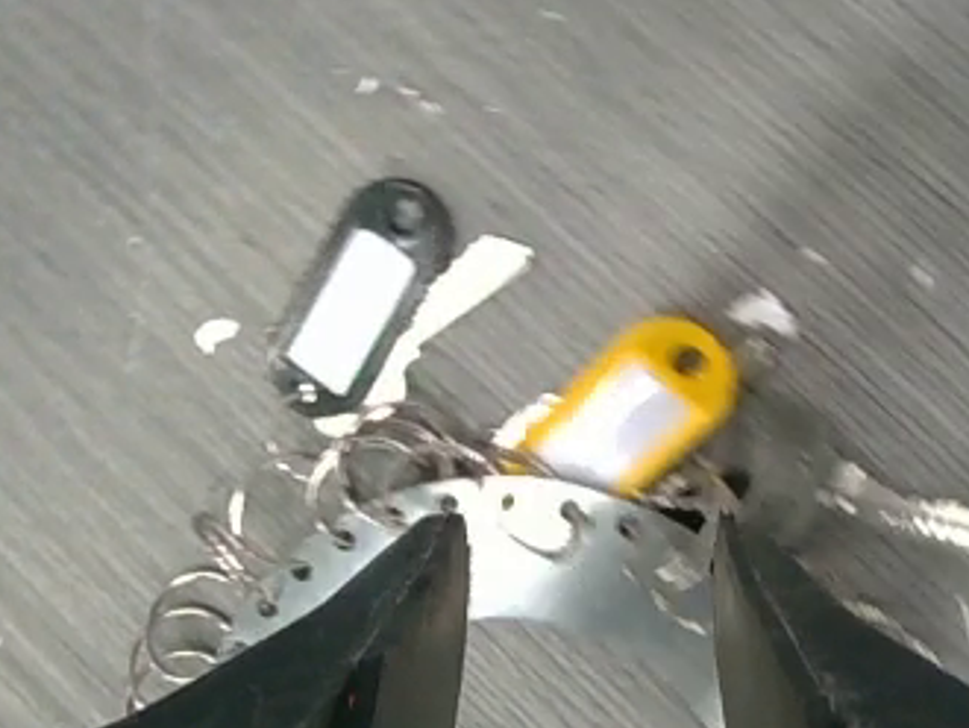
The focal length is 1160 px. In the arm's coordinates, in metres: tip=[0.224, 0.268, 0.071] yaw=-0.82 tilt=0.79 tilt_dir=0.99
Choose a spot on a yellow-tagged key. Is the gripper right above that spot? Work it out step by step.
Yellow-tagged key: pixel (656, 394)
Going straight down, the gripper lands at: (665, 473)
Error right in the picture ≈ -0.001 m
Error up in the picture ≈ 0.013 m
Picture right, in the arm's axes = (cos(yaw), sin(yaw)) = (cos(-0.82), sin(-0.82)) = (0.682, -0.731)
Picture up, in the arm's axes = (-sin(yaw), cos(yaw)) = (0.731, 0.682)
Move = error right × picture right + error up × picture up = -0.001 × (0.682, -0.731) + 0.013 × (0.731, 0.682) = (0.009, 0.010) m
Target = tip + move = (0.224, 0.268) + (0.009, 0.010) = (0.233, 0.278) m
Distance to move = √(0.009² + 0.010²) = 0.013 m
Lined up (within 0.02 m)? 0.013 < 0.02, so yes
